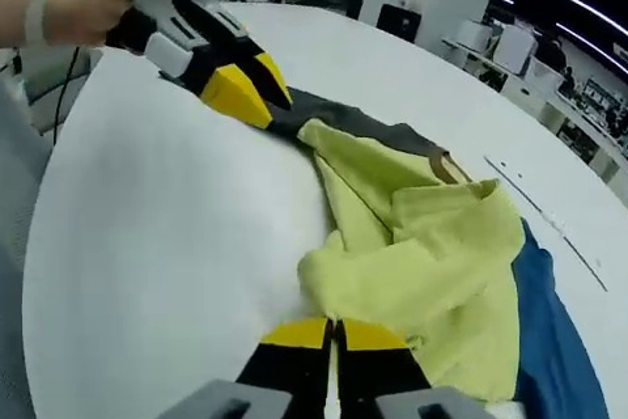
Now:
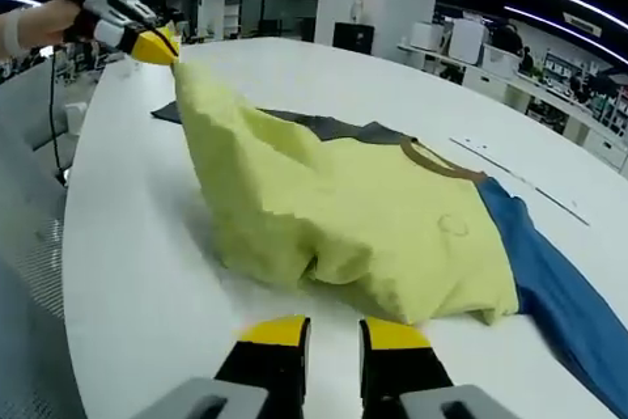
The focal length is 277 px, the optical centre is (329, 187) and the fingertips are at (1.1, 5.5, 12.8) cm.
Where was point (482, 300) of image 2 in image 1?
[477, 387]
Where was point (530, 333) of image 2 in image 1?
out of view
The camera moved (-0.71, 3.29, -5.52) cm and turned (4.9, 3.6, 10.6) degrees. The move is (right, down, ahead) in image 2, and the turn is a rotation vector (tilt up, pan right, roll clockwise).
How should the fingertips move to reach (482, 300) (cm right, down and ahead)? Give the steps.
In image 1: (477, 387)
Lens distortion: too large to triangulate
Estimated depth ~ 17.5 cm
Right of the camera ~ 11.6 cm
Down from the camera ~ 8.6 cm
Offset = (right, down, depth) - fingertips = (11.6, 8.6, 17.5) - (1.1, 5.5, 12.8) = (10.5, 3.1, 4.7) cm
Between the fingers? no
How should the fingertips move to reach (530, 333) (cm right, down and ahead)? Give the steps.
In image 1: out of view, so can't triangulate
Estimated depth ~ 15.9 cm
Right of the camera ~ 16.5 cm
Down from the camera ~ 12.0 cm
Offset = (right, down, depth) - fingertips = (16.5, 12.0, 15.9) - (1.1, 5.5, 12.8) = (15.4, 6.5, 3.1) cm
Between the fingers? no
